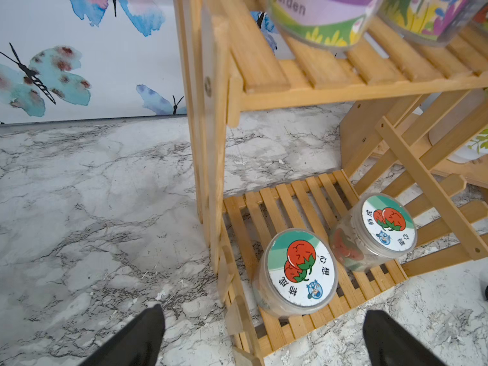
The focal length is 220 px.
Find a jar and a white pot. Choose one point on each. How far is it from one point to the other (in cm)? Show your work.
Jar: pixel (295, 278), depth ~ 22.2 cm
White pot: pixel (464, 154), depth ~ 39.8 cm
Difference in the image plane ~ 37.0 cm
Depth difference = 39.8 - 22.2 = 17.6 cm
Distance = sqrt(difference in the image plane**2 + depth difference**2) = sqrt(37.0**2 + 17.6**2) = 41.0 cm
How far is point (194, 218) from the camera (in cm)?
34.2
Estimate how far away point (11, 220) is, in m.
0.288
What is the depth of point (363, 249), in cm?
28.6
